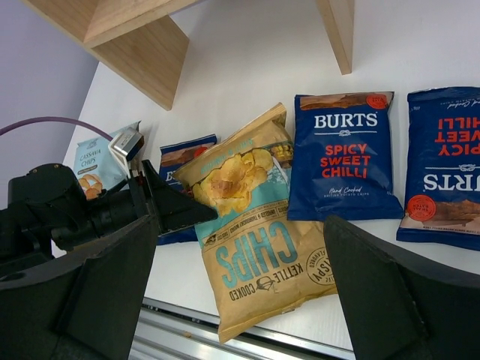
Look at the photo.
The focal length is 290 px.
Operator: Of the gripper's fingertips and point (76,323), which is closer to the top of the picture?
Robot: The gripper's fingertips are nearer the top of the picture than point (76,323).
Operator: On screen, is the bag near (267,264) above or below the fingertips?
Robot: The bag near (267,264) appears below the fingertips in the image.
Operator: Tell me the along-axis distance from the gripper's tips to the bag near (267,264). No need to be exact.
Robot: Roughly 8 centimeters ahead of the tips.
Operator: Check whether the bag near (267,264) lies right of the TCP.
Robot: yep
